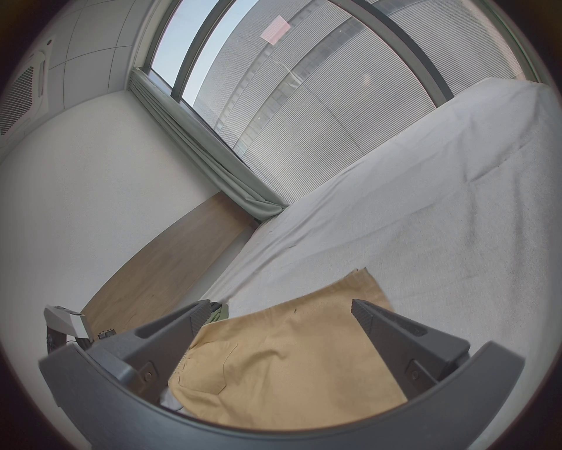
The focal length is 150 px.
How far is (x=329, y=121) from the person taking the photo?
2.681 feet

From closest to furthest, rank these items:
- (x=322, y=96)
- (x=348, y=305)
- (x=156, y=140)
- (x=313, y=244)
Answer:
1. (x=348, y=305)
2. (x=313, y=244)
3. (x=322, y=96)
4. (x=156, y=140)

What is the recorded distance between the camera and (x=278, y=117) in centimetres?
92.6

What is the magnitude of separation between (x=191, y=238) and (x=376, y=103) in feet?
4.796

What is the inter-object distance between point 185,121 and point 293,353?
1556 mm

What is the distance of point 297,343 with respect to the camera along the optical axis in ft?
0.583

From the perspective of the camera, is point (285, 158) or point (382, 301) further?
point (285, 158)

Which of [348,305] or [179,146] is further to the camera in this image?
[179,146]

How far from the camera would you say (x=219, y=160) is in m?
1.100

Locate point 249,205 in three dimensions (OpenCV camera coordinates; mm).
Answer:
(-240, -161, 1200)

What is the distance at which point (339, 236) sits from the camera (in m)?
0.333

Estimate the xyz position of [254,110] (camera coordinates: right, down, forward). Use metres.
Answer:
(-0.190, -0.858, 0.960)

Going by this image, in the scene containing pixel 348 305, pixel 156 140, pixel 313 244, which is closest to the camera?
pixel 348 305

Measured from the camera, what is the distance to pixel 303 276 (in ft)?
1.044

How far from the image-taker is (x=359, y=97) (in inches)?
25.95

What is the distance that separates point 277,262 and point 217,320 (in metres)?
0.254

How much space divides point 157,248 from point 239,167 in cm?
81.4

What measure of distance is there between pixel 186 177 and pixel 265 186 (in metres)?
0.717

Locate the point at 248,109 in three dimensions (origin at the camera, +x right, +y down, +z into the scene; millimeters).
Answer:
(-236, -883, 967)

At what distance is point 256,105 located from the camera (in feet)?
3.050

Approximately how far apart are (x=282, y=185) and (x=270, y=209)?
23.0cm

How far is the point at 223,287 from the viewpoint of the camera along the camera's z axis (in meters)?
0.656
